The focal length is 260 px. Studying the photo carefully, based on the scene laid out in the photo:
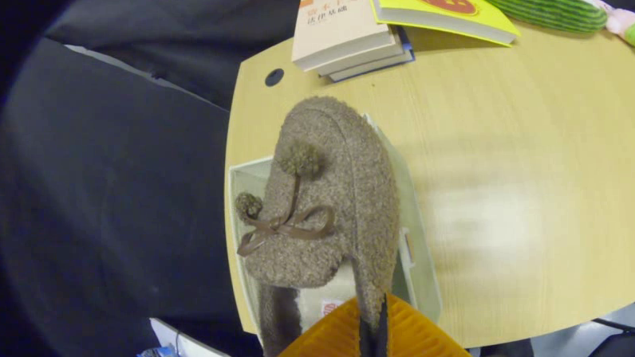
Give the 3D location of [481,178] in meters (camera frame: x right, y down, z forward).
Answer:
(0.229, -0.004, 0.310)

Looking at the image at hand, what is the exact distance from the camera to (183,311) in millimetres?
803

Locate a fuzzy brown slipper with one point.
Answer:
(323, 206)

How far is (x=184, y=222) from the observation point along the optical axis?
86.3 cm

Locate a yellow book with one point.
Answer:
(439, 6)

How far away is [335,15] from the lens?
376mm

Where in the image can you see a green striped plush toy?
[546,5]

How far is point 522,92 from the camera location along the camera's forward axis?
30.2cm

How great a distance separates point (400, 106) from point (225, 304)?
3.659 ft

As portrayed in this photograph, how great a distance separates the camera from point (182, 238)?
2.797 feet

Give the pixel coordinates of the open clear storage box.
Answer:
[420,253]

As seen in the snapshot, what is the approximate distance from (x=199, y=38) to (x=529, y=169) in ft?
2.890

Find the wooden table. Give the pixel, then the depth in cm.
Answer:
(554, 166), 25.1 cm

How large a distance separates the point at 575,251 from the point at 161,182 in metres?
1.086

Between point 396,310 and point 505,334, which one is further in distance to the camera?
point 505,334

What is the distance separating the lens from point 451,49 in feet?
1.258

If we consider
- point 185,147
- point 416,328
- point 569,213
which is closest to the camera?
point 416,328

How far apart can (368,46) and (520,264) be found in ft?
1.452

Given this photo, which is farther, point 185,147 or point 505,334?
point 185,147

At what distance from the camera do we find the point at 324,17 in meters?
0.390

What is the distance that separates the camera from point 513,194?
27.9 centimetres

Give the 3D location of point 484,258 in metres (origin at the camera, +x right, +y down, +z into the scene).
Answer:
(0.222, 0.125, 0.279)
